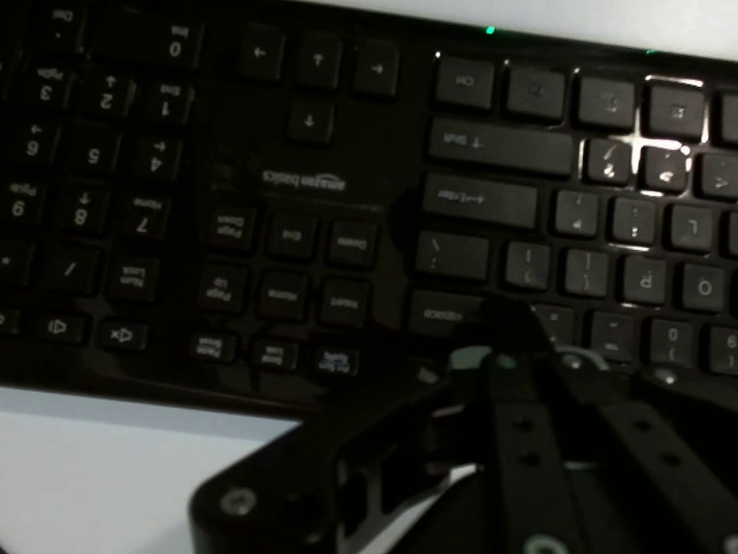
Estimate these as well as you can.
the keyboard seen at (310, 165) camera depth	18 centimeters
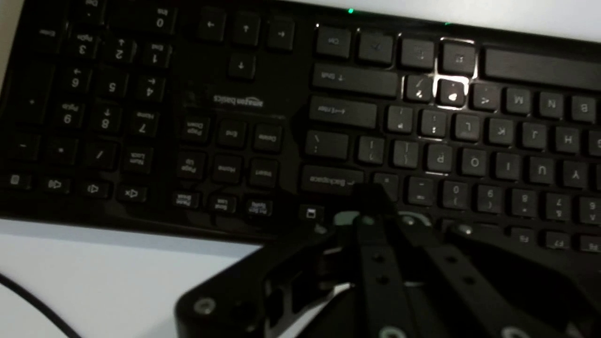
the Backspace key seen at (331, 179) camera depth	18 centimeters
